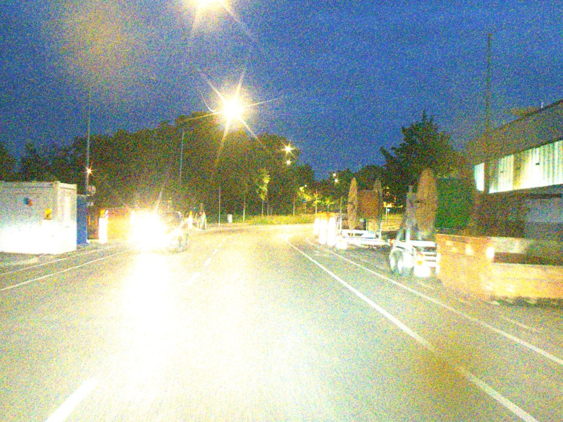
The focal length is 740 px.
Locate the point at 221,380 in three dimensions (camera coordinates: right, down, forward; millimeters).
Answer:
(-565, 1523, 6965)

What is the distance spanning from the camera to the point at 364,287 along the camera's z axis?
51.6ft

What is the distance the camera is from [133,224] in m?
45.5

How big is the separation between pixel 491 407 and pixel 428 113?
63.8 meters

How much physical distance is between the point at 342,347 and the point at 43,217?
67.9 ft

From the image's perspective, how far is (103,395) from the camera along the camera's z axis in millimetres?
6429

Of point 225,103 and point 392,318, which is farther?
point 225,103

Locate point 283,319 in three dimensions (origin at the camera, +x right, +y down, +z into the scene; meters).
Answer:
(0.02, 1.50, 10.71)

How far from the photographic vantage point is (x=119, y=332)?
31.3 feet

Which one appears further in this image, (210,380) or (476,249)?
(476,249)

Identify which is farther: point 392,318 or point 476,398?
point 392,318

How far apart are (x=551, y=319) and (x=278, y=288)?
5.24 meters

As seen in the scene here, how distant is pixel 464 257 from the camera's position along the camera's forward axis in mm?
15559

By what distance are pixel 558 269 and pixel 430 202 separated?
667 cm

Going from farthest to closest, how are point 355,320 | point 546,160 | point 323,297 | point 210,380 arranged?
point 546,160 > point 323,297 > point 355,320 > point 210,380

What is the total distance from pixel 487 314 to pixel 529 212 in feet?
60.9

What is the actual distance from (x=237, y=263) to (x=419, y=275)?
5313 millimetres

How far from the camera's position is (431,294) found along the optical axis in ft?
49.5

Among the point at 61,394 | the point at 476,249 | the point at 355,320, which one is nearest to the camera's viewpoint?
the point at 61,394

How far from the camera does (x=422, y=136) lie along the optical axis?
67.6 meters

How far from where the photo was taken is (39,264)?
2080 cm

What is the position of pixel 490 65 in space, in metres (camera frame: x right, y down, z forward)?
(11.17, -7.40, 40.13)

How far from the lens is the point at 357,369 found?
752 cm
